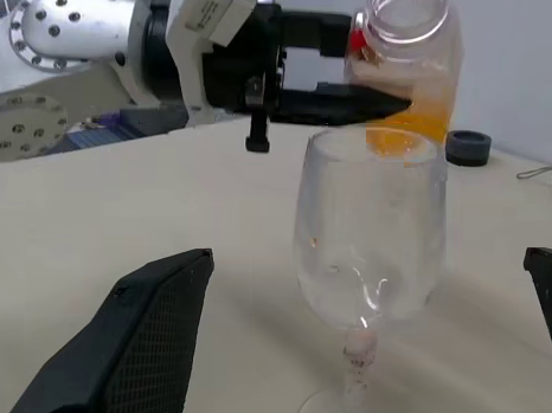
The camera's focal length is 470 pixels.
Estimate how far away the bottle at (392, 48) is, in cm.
25.4
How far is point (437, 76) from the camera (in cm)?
24.7
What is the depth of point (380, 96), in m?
0.25
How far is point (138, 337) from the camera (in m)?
0.07
